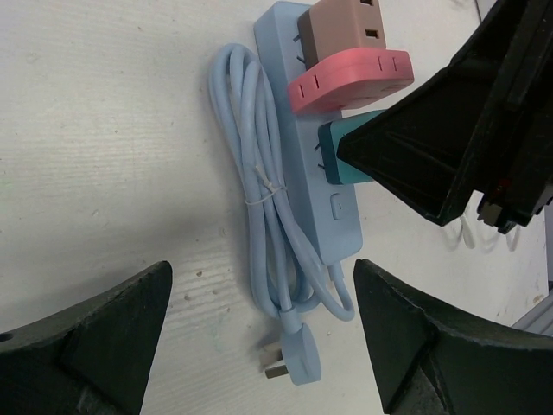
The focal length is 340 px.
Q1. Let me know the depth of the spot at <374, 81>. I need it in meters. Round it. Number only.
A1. 0.18

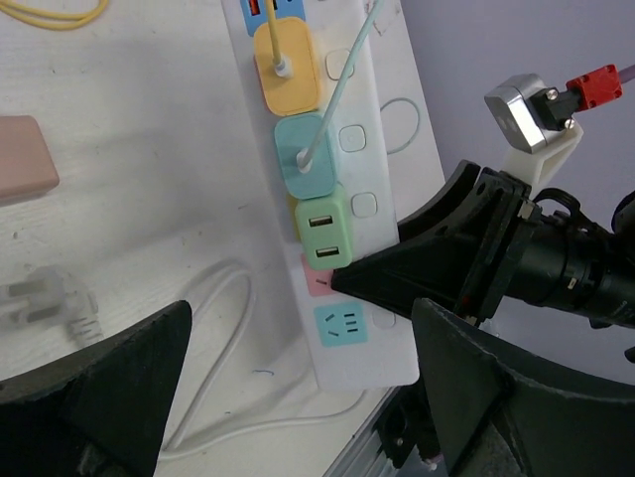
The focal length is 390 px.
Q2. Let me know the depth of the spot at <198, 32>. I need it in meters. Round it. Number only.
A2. 0.31

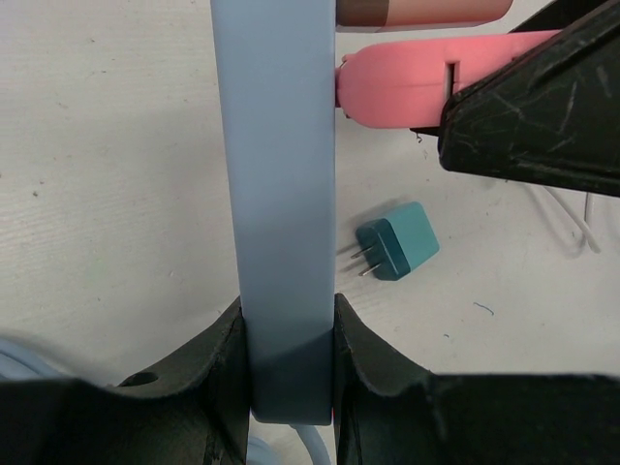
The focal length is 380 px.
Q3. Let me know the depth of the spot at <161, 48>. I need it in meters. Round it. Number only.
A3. 0.22

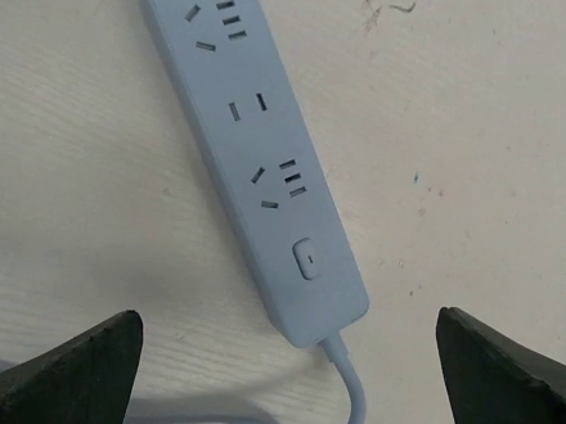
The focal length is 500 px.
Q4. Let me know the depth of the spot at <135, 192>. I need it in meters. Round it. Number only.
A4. 0.23

